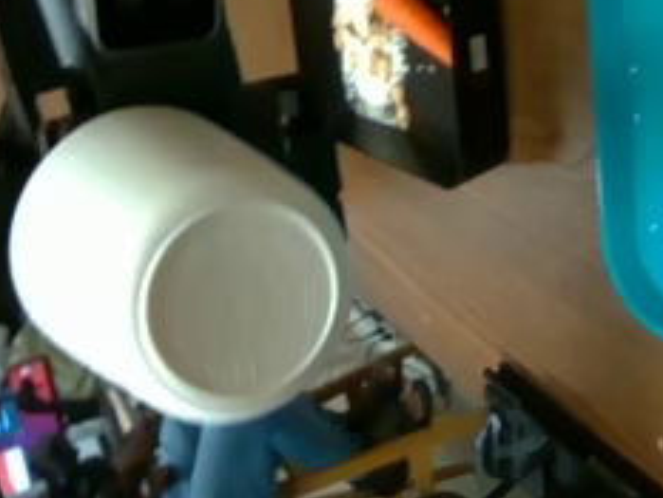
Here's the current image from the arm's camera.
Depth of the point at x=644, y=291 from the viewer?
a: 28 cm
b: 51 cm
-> b
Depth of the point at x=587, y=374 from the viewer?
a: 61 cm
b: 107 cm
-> a
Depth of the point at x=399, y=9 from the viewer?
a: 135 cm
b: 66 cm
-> b
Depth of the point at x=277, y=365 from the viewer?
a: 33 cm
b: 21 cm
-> b
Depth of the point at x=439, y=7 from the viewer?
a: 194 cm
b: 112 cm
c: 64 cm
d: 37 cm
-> c
